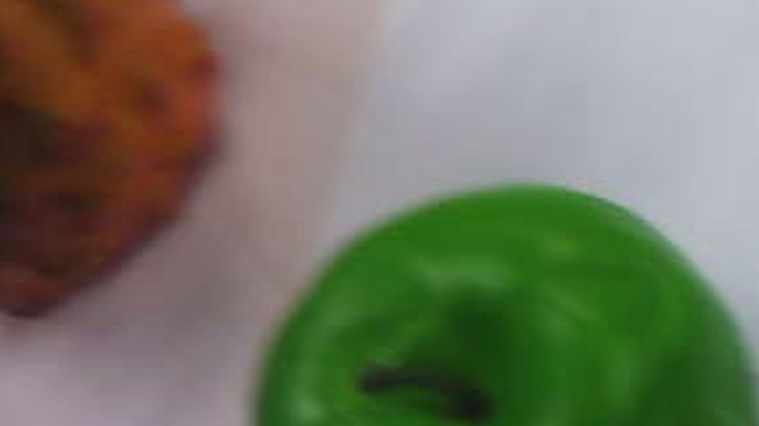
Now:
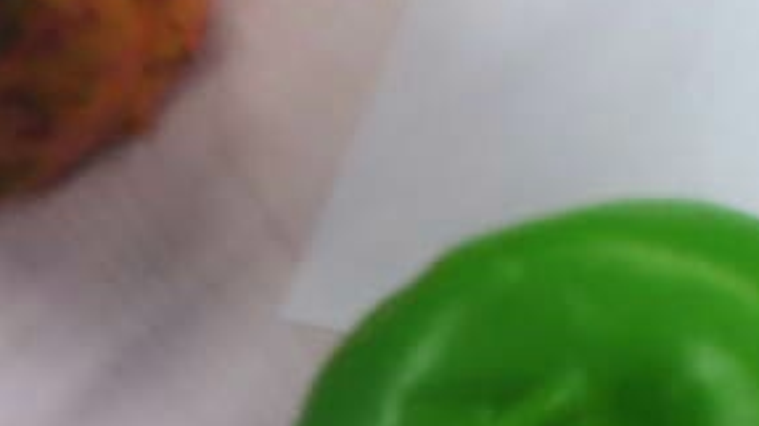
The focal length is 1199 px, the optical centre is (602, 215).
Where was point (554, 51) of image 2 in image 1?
[479, 101]
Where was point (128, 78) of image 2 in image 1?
[144, 174]
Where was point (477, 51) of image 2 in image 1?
[420, 112]
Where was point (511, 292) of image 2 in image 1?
[383, 261]
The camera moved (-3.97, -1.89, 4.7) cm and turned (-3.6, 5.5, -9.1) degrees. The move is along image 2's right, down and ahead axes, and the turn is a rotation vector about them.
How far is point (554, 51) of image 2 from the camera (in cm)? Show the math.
Match in image 1: (479, 101)
Lens distortion: small
Without the rotation = (479, 101) rotated by (3.6, -5.5, 9.1) degrees = (386, -5)
Shift in x = 386 - 554 = -168 px
Pixels from centre = 386 - 602 = -216 px
Depth = (focal length * move right - pixels from centre * move ahead) / shift = (1199 * (-3.97) - (-216) * 4.7) / (-168) = (-4760.03 - (-1015.2)) / (-168) = -3744.83 / (-168) = 22.3 cm
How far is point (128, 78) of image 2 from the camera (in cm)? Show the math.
Match in image 1: (144, 174)
Lens distortion: small
Without the rotation = (144, 174) rotated by (3.6, -5.5, 9.1) degrees = (23, 10)
Shift in x = 23 - 128 = -105 px
Pixels from centre = 23 - 602 = -579 px
Depth = (focal length * move right - pixels from centre * move ahead) / shift = (1199 * (-3.97) - (-579) * 4.7) / (-105) = (-4760.03 - (-2721.3)) / (-105) = -2038.73 / (-105) = 19.4 cm
